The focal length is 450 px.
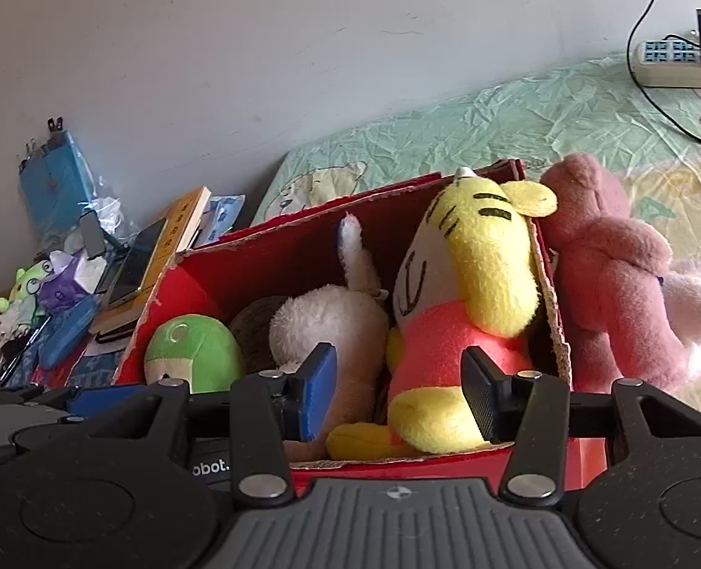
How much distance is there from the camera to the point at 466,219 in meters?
0.215

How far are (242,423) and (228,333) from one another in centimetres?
24.6

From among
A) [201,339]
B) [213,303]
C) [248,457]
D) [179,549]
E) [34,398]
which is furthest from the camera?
[213,303]

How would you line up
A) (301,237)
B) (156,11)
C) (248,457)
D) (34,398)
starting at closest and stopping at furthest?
(248,457)
(34,398)
(301,237)
(156,11)

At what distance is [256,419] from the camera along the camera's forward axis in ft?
0.266

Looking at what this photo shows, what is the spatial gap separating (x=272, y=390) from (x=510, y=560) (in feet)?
0.221

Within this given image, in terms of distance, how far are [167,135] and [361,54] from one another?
1.289ft

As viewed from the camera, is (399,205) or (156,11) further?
(156,11)

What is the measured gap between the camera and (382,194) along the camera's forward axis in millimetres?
303

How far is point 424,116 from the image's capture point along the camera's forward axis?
0.641m

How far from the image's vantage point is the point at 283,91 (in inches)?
27.06

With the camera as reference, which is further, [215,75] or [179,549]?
[215,75]

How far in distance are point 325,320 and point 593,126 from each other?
406 mm

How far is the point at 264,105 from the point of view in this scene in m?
0.709

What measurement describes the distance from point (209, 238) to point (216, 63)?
0.285 meters

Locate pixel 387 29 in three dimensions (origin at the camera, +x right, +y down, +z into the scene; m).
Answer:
(0.047, -0.369, 0.591)

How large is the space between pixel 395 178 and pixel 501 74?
256mm

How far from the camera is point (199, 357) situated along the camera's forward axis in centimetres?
28.8

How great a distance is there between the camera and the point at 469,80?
62.9cm

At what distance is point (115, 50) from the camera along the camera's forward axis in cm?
65.6

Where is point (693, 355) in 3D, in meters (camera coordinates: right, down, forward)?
(0.208, 0.050, 0.222)

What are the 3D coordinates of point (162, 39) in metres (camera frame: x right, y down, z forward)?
(-0.325, -0.394, 0.637)

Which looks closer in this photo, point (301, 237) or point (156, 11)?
point (301, 237)
